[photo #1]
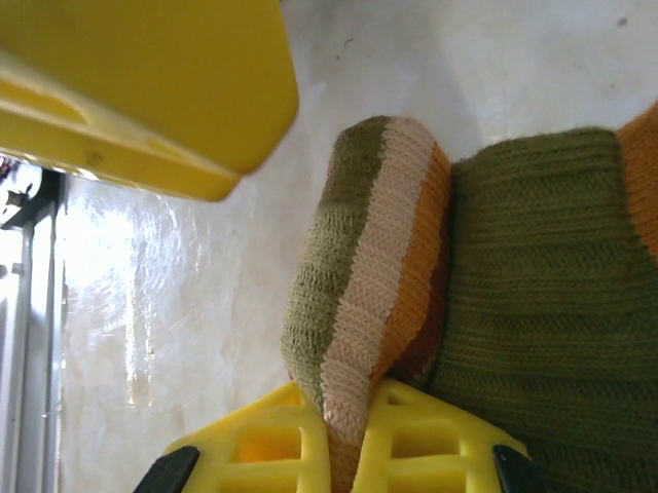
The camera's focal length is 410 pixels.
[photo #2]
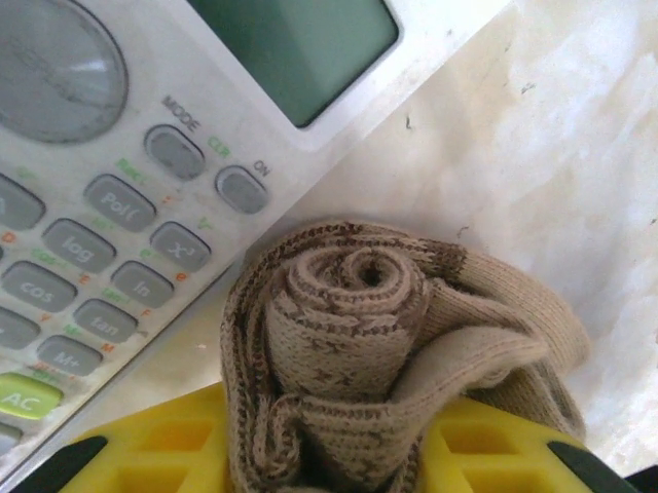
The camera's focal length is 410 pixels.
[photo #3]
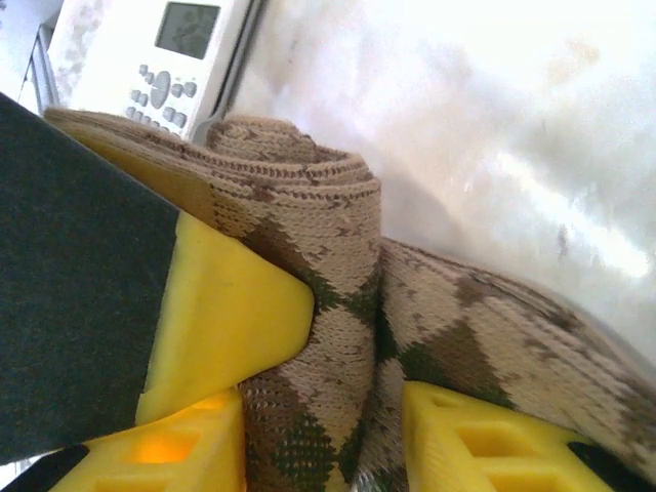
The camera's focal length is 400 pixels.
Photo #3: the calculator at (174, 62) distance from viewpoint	19 cm
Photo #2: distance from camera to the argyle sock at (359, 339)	6 cm
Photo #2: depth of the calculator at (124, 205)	6 cm
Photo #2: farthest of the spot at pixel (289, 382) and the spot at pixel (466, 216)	the spot at pixel (466, 216)
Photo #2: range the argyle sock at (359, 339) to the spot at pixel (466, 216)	6 cm
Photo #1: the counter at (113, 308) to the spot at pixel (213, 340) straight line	7 cm
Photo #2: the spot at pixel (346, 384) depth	6 cm
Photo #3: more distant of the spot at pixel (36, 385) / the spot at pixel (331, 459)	the spot at pixel (331, 459)
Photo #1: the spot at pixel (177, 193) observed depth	10 cm
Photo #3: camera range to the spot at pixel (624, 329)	8 cm
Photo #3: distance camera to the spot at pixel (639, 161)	8 cm
